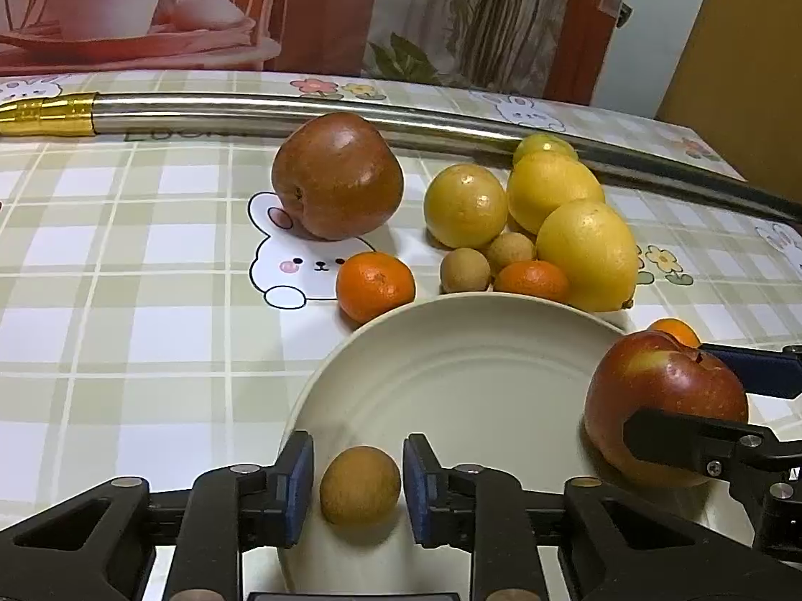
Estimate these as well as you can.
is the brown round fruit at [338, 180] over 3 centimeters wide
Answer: yes
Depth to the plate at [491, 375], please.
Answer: 22.7 centimeters
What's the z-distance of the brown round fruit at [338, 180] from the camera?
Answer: 25.1 centimeters
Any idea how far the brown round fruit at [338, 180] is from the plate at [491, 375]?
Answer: 11.4 centimeters
